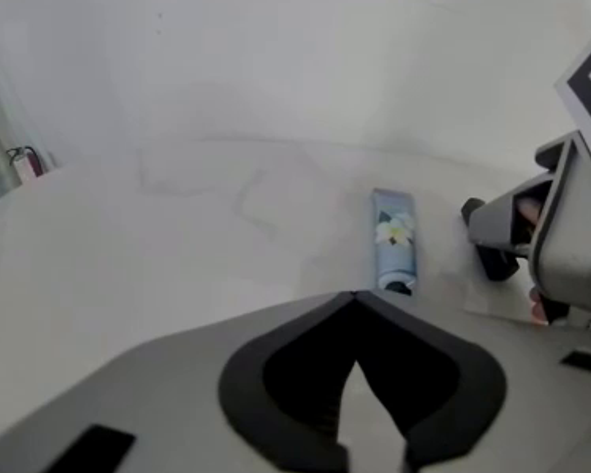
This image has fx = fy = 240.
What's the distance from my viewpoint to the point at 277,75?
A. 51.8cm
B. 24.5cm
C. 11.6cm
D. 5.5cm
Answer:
B. 24.5cm
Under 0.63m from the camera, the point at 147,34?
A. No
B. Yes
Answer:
B. Yes
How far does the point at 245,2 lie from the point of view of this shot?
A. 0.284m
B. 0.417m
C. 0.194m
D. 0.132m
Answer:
C. 0.194m
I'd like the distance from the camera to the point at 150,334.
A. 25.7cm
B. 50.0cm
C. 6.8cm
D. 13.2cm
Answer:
D. 13.2cm
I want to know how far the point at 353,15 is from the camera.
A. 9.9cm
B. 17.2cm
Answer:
B. 17.2cm
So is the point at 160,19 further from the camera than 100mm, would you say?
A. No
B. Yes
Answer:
B. Yes
